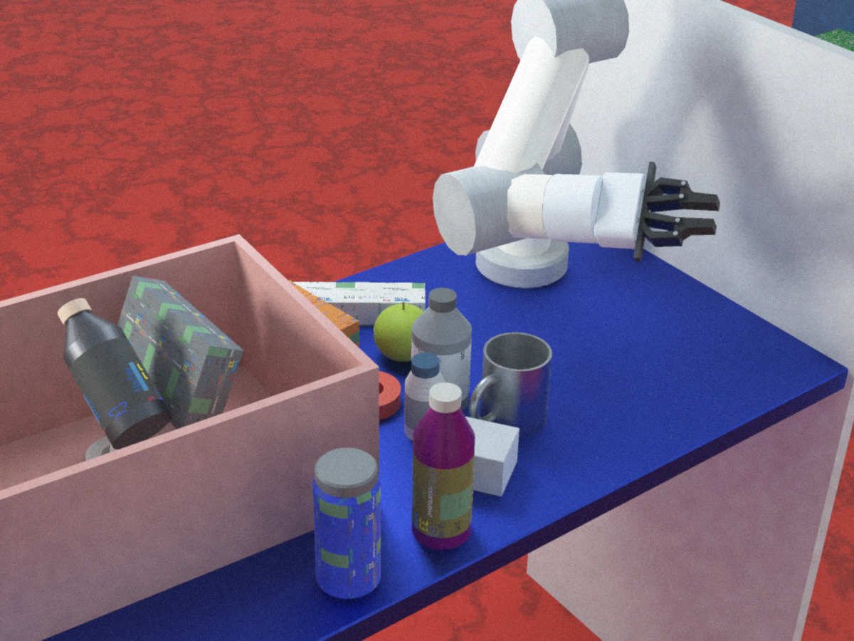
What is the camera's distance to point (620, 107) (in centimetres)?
175.9

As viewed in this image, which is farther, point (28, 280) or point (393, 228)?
point (393, 228)

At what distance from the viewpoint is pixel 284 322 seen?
141.2 cm

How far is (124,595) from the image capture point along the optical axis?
1.229 meters

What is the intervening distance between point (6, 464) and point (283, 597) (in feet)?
1.180

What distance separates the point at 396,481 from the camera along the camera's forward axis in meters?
1.391

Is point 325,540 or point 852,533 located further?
point 852,533

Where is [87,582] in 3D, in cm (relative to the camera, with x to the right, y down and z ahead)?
(-30.4, 23.5, 119.6)

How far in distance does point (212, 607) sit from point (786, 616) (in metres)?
0.906

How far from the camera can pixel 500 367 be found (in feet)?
4.635

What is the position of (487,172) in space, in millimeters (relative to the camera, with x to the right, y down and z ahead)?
(66, -161, 1448)

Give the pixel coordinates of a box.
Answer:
[179, 350]

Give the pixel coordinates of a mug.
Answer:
[513, 387]

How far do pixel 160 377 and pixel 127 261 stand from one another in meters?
1.961

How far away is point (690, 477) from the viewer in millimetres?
1883

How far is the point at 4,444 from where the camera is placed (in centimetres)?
142.6

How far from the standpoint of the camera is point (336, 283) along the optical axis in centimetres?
165.4

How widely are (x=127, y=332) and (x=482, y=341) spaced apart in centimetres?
44.5

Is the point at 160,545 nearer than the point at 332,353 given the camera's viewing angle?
Yes
